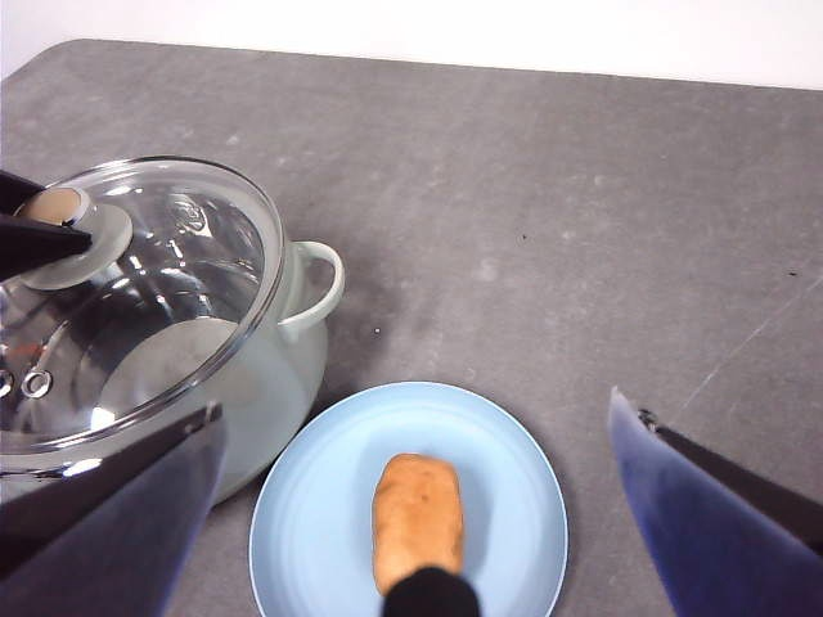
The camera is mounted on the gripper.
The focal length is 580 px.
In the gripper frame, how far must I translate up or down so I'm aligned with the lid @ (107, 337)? Shift 12 cm down.
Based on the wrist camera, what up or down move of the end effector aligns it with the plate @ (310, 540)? Go 21 cm down.
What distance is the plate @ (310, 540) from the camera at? It's 39 cm away.
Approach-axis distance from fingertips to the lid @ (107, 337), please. 31 cm in the pointing direction.
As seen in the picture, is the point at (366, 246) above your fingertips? Yes.
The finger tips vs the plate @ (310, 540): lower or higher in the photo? In the photo, the finger tips appear higher than the plate @ (310, 540).
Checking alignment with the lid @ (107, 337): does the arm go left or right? That's left.
